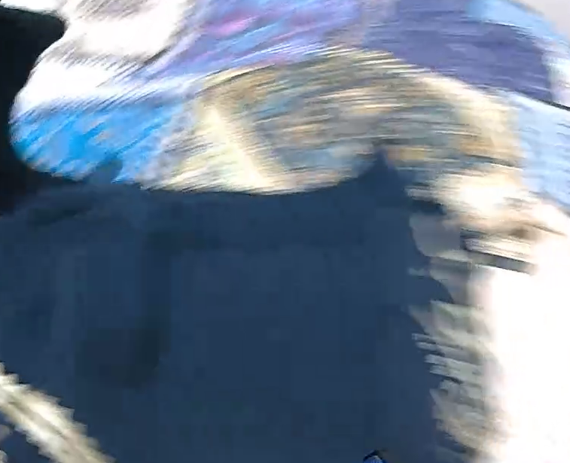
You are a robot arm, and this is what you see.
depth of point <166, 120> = 33.7 centimeters
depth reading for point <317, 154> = 28.6 centimeters
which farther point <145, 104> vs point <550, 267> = Point <145, 104>
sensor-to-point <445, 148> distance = 28.8 centimeters
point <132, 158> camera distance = 32.8 centimeters
